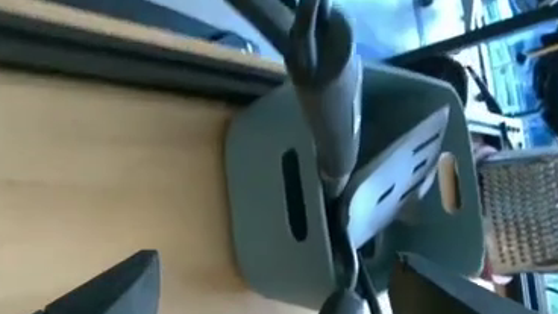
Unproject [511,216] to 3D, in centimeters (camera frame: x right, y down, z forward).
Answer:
(24.7, 6.4, 54.9)

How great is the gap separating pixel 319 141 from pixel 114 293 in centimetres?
13.0

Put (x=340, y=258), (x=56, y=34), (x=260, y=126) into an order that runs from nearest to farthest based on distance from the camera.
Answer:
(x=56, y=34) → (x=340, y=258) → (x=260, y=126)

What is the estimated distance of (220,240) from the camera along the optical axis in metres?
0.29

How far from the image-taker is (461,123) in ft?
1.29

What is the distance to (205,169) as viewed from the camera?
11.56 inches

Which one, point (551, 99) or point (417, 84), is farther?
point (551, 99)

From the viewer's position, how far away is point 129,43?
0.25 m

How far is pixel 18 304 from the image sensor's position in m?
0.20

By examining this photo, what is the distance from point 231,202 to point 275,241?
43mm

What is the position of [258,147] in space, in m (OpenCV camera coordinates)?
(-0.012, -0.005, 0.277)

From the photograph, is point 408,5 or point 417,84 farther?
point 408,5

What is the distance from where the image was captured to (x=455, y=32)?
3.01m

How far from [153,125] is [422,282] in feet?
0.68

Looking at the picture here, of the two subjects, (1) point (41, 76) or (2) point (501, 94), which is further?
(2) point (501, 94)

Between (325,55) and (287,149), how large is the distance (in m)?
0.09

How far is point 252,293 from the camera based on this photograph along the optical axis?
306 millimetres

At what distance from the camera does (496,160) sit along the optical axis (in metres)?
0.56

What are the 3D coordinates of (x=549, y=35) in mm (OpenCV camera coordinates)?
(1347, -603, 2643)

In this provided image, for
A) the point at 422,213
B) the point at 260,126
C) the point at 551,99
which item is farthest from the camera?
the point at 551,99

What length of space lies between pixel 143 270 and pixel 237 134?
0.21 m

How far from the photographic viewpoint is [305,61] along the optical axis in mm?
171

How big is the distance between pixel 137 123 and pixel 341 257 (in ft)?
0.42
